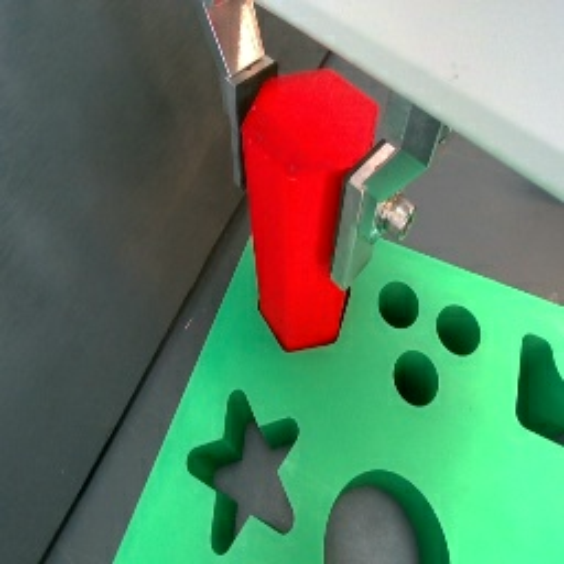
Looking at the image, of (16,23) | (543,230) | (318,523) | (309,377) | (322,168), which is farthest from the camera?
(543,230)

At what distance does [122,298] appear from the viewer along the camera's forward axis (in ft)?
0.761

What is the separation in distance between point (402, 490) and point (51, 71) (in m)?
0.269

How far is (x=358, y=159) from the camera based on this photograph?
11.4 cm

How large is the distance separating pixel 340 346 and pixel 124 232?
15.5 cm

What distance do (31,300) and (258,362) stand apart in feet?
0.454

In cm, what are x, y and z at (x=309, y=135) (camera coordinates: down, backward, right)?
(-3.9, -11.9, 1.2)

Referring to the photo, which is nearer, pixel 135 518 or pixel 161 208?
pixel 135 518

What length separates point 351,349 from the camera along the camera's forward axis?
0.590 ft

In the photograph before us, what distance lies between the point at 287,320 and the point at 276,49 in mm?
226

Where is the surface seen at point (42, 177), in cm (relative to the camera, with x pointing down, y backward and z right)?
(-4.8, -20.6, -14.0)

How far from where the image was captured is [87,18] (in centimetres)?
22.1

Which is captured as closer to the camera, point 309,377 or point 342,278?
point 342,278

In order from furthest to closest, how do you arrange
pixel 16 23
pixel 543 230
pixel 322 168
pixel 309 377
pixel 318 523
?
pixel 543 230 > pixel 16 23 > pixel 309 377 > pixel 318 523 > pixel 322 168

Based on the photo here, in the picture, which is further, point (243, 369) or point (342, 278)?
point (243, 369)

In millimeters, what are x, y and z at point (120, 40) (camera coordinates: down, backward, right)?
(-125, -233, -106)

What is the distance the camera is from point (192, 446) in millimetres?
172

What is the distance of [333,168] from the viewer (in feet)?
0.368

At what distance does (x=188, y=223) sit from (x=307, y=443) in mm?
155

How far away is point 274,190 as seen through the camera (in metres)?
0.121

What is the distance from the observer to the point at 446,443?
158mm

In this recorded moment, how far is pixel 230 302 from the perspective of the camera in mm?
199

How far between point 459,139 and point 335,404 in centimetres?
22.6
